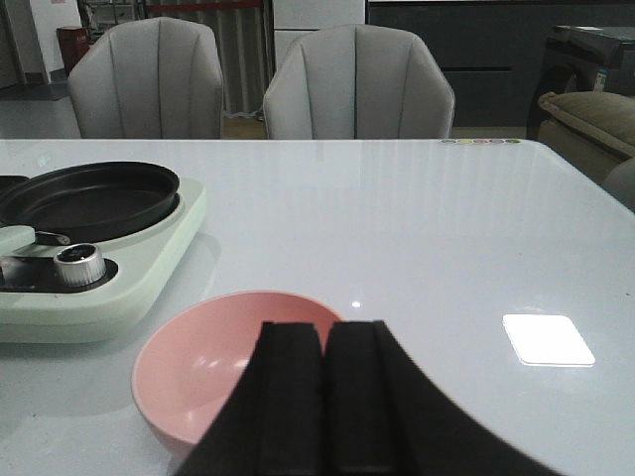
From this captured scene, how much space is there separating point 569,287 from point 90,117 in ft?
4.932

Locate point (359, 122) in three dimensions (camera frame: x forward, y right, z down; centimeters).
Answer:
(134.8, 12.4, -28.7)

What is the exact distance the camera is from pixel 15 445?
0.312m

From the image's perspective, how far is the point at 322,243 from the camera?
1.805 ft

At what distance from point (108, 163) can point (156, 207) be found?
14.5 centimetres

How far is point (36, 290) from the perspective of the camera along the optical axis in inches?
14.25

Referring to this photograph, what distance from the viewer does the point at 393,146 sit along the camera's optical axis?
2.860ft

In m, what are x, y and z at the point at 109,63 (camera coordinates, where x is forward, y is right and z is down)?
(1.564, -0.651, -0.517)

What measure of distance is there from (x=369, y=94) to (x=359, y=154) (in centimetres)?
54.1

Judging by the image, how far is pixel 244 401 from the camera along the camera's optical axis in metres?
0.084

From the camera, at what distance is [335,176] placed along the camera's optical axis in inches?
29.21

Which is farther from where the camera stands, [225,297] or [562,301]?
[562,301]

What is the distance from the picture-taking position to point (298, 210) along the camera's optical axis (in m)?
0.631

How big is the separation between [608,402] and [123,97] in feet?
5.289

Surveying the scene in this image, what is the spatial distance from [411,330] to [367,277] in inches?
3.48

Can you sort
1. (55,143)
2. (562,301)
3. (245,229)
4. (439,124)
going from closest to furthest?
(562,301) < (245,229) < (55,143) < (439,124)

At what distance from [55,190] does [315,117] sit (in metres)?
0.878

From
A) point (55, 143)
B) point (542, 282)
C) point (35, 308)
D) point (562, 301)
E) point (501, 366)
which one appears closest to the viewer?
point (35, 308)

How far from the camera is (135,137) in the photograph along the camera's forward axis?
1661 millimetres

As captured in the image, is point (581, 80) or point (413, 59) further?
point (581, 80)

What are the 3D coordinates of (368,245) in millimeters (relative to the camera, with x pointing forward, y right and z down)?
(544, 60, 21)

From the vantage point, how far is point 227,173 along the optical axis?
0.757 meters

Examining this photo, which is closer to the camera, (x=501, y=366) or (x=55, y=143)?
(x=501, y=366)
